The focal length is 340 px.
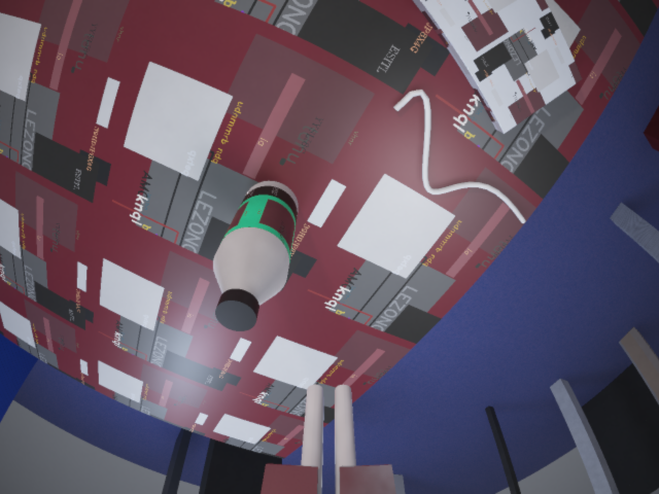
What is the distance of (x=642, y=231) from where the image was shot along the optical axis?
1.106 m

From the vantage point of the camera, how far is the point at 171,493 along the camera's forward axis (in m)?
1.562

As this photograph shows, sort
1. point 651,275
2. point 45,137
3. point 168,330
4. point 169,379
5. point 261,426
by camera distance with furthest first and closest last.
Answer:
point 651,275
point 261,426
point 169,379
point 168,330
point 45,137

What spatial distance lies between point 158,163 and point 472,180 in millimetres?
363

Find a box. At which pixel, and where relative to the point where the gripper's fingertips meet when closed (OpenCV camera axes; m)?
(506, 53), offset (0.175, -0.262, 0.124)

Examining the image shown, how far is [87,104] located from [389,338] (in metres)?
0.521

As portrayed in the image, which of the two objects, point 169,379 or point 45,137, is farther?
point 169,379

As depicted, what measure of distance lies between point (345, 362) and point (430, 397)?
1.814 m

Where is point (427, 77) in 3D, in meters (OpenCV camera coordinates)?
(0.100, -0.171, 0.304)

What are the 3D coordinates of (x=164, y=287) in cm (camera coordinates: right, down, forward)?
(-23.6, 5.8, 44.4)

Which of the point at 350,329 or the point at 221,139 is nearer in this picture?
the point at 221,139

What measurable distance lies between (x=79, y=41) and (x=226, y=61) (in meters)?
0.190

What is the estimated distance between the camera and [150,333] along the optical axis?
1.629 ft

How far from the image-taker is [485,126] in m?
0.329

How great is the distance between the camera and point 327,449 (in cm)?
240.9

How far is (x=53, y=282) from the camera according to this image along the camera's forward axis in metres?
0.443

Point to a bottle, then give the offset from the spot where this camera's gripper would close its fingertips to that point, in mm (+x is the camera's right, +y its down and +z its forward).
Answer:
[254,253], offset (-56, -65, 110)

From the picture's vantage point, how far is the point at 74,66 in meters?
0.277

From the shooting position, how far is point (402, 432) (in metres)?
2.276
